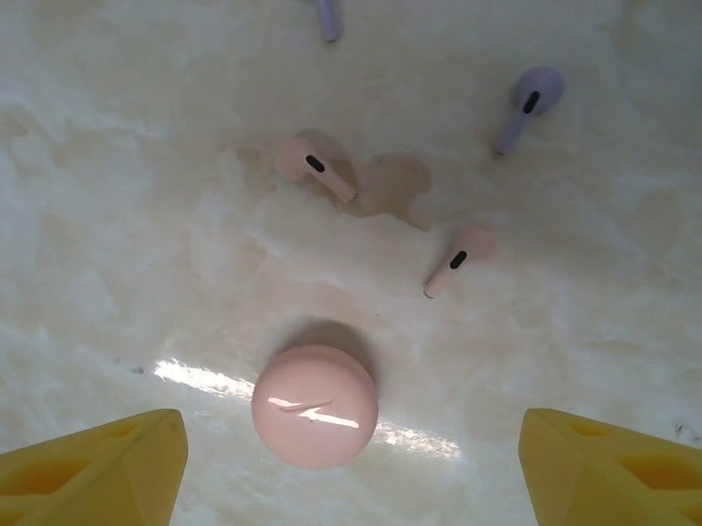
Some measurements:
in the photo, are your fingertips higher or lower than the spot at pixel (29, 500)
higher
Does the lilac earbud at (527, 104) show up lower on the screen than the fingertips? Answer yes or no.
no
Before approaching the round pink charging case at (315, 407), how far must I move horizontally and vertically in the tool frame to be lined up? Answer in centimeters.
left: 1.4, down: 4.4
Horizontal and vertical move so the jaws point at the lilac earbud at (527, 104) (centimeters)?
right: 6.1, up: 5.9
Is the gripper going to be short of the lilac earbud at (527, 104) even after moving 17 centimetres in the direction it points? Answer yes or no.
no
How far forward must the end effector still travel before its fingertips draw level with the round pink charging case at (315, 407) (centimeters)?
5.3
